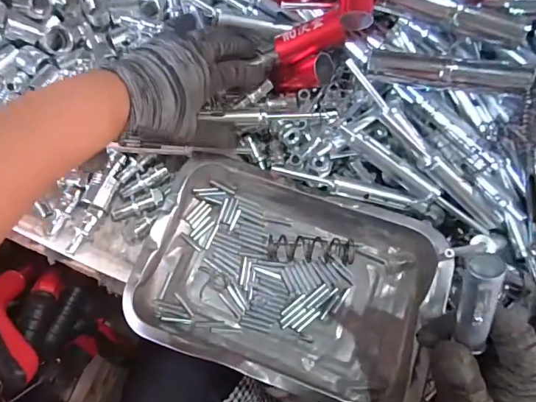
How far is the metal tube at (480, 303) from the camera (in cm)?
24.0
